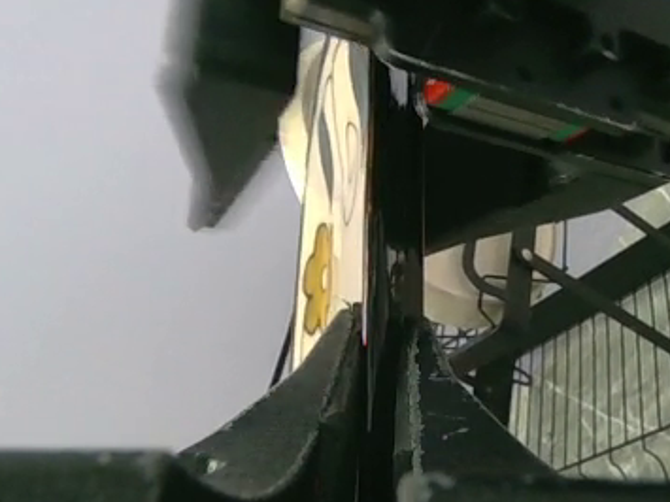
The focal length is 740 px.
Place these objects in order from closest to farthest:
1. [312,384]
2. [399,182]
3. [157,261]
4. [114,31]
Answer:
[312,384]
[399,182]
[114,31]
[157,261]

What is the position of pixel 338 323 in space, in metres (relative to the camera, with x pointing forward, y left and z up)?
(0.134, -0.001, -0.013)

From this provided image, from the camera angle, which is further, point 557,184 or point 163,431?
point 163,431

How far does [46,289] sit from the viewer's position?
2.293 ft

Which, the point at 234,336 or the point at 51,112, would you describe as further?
the point at 234,336

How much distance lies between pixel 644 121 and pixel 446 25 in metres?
0.040

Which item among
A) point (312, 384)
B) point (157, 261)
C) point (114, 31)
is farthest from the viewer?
point (157, 261)

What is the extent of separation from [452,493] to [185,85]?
8.9 cm

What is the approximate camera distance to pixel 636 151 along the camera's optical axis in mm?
131

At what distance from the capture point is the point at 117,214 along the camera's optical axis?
0.688m

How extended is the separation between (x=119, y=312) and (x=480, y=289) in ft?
1.361

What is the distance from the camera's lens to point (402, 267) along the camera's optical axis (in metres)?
0.137

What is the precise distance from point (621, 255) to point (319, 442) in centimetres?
60.4

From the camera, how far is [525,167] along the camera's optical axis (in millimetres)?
159

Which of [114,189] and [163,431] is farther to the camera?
[163,431]

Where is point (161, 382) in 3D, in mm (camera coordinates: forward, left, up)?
(735, 165, -126)

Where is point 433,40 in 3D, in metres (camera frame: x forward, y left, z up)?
(0.106, -0.014, 0.031)

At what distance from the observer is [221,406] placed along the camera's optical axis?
29.53 inches

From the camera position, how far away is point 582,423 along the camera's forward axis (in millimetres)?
669

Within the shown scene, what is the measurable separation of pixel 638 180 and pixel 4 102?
24.52 inches

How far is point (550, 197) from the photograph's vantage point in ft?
0.503

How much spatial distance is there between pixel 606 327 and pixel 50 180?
0.532m

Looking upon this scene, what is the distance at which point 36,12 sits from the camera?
636 millimetres
